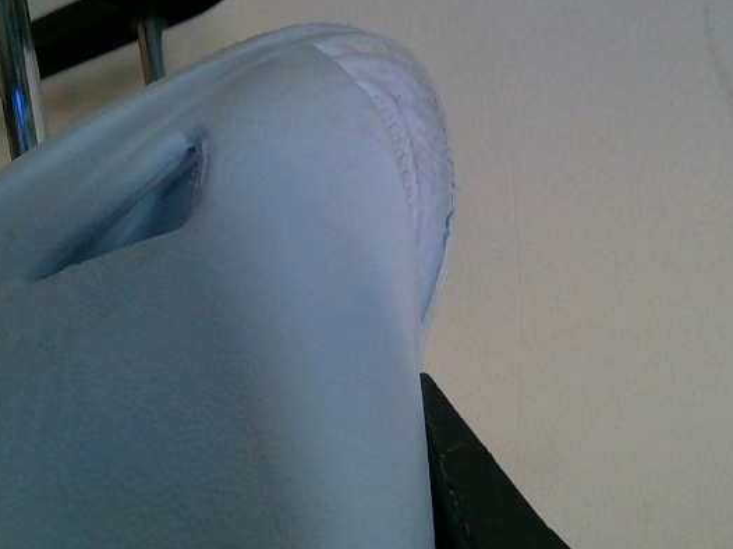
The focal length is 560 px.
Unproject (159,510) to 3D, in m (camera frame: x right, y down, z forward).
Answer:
(-0.023, 0.026, 0.060)

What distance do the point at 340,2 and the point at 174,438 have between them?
20.9 cm

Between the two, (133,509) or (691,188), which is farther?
(691,188)

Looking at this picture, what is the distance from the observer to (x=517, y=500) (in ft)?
0.232

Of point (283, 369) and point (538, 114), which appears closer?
point (283, 369)

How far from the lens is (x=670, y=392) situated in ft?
0.691

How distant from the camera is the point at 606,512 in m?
0.222

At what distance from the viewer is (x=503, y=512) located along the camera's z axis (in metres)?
0.068

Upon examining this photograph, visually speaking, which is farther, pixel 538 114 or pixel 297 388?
pixel 538 114

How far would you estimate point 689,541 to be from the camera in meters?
0.214

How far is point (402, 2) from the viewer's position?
220 millimetres

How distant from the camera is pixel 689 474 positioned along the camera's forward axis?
0.211 m

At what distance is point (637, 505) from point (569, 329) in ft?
0.239

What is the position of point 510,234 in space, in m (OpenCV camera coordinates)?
(0.057, -0.016, 0.221)

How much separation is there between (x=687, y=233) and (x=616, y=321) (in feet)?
0.132

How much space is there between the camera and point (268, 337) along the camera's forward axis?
0.071 metres

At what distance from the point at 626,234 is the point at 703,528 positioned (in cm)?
11.4

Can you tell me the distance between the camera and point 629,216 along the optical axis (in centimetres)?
20.8

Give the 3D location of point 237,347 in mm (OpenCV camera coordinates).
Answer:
(-16, 9, 69)

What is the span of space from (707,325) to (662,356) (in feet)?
0.061

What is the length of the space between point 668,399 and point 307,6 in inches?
8.30
